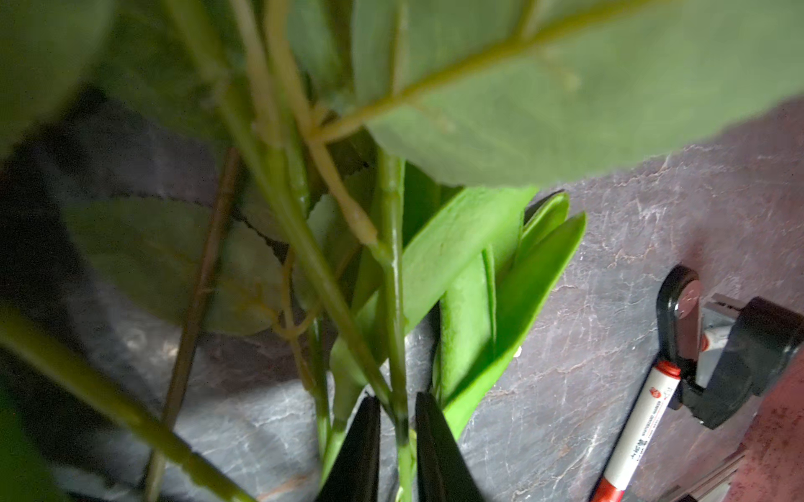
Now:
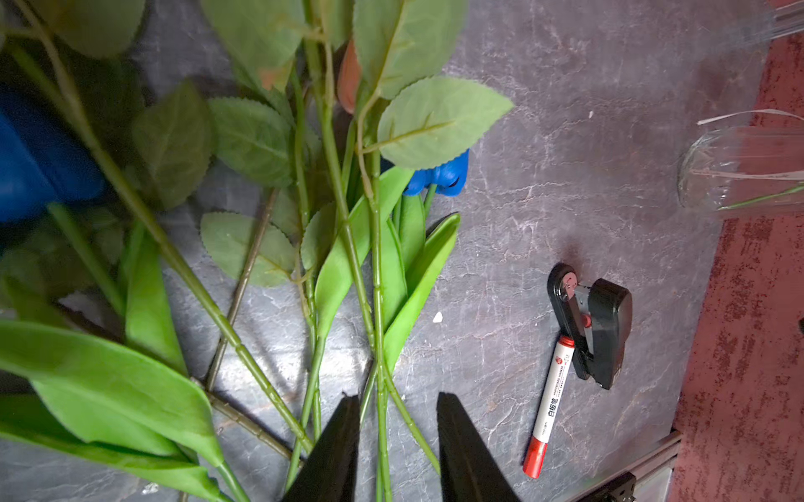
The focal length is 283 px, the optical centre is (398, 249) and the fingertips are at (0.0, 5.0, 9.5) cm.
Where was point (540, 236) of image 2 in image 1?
[665, 228]
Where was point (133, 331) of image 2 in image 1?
out of view
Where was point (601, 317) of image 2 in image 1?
[752, 354]
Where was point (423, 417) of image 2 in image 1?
[480, 477]
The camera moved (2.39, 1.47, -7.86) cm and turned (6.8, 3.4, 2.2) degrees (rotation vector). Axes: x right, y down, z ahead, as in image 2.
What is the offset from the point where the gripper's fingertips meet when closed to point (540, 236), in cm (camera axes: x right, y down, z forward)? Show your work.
Match in image 1: (665, 228)
Lens distortion: small
With the camera's turn undone = (665, 228) rotated by (-6.8, -3.4, -2.2) degrees = (634, 252)
Parallax in x = 634 - 540 = 94 px
Pixels from centre = 634 - 398 = 236 px
Depth = (focal length * move right - pixels from centre * move ahead) / parallax = (283 * 2.39 - 236 * (-7.86)) / 94 = (676.37 - (-1854.96)) / 94 = 2531.33 / 94 = 26.9 cm
Right of the camera = (x - centre x) * depth / focal length = (540 - 398) * 26.9 / 283 = 13.5 cm
Down from the camera = (y - centre y) * depth / focal length = (236 - 249) * 26.9 / 283 = -1.2 cm
Offset = (right, down, depth) - fingertips = (13.5, -1.2, 26.9) - (0.0, 5.0, 9.5) = (13.5, -6.2, 17.4) cm
Would the fingertips close on that exact spot? no
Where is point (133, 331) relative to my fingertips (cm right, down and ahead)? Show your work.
Match in image 1: out of view, so can't triangulate
Depth by eye: about 11.2 cm
Right of the camera = (x - centre x) * depth / focal length = (133 - 398) * 11.2 / 283 = -10.5 cm
Down from the camera = (y - centre y) * depth / focal length = (331 - 249) * 11.2 / 283 = 3.2 cm
Offset = (right, down, depth) - fingertips = (-10.5, 3.2, 11.2) - (0.0, 5.0, 9.5) = (-10.5, -1.8, 1.7) cm
Would the fingertips close on that exact spot? no
